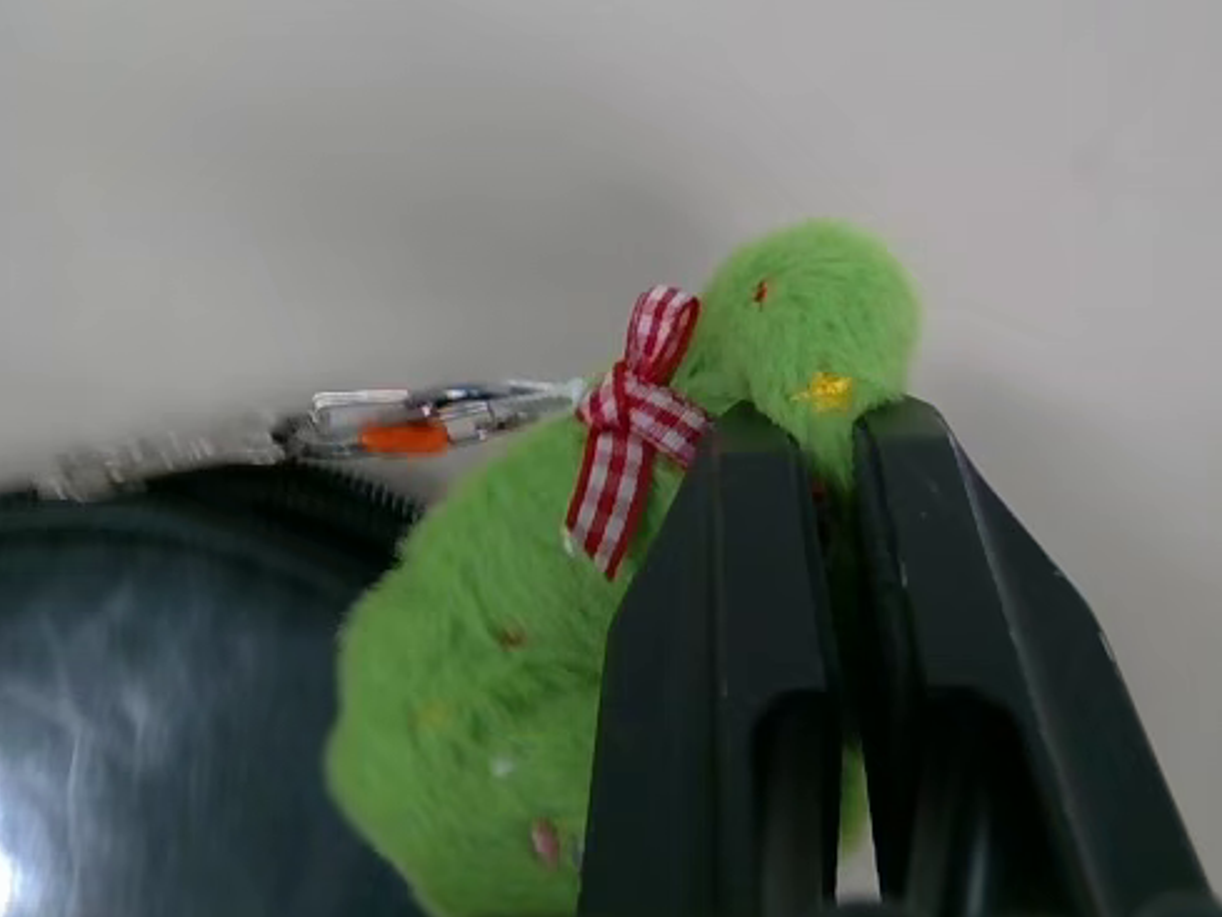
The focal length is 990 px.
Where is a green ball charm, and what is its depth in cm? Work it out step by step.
Position in the image: (553, 658)
Edges: (395, 867), (807, 223)
Apparent size = √((807 − 395)² + (867 − 223)²) = 765 px
Actual size ≈ 7.8 cm
Depth = focal length × actual size ÷ apparent size = 990 × 7.8 ÷ 765 = 10.1 cm
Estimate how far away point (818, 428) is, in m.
0.09
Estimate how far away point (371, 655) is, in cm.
10.0
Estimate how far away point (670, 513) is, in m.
0.08
